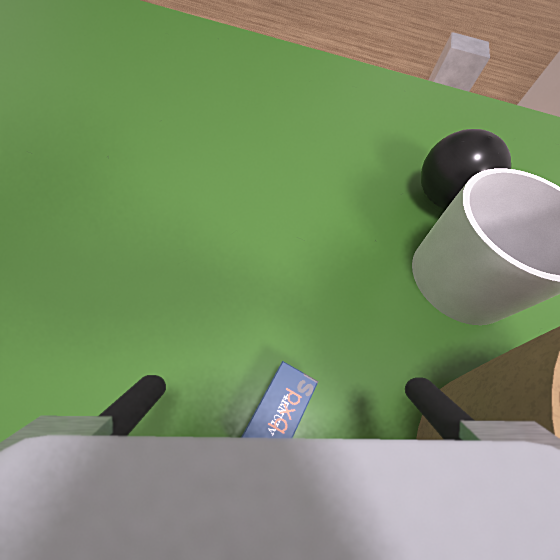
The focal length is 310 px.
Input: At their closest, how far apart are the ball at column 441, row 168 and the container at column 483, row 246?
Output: 1.0 centimetres.
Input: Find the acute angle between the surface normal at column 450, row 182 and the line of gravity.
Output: 78°.
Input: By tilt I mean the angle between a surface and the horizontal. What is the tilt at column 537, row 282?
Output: 90°.
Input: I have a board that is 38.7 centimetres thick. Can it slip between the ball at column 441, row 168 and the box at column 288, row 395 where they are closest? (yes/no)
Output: No.
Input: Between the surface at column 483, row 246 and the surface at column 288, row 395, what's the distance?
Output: 14.1 centimetres.
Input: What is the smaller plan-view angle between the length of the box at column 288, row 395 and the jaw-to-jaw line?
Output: 62°.
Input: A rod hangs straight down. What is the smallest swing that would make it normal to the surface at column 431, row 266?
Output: 87°.
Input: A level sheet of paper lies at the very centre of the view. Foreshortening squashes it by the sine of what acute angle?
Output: 60°.
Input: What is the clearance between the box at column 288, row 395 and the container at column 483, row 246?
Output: 11.3 centimetres.
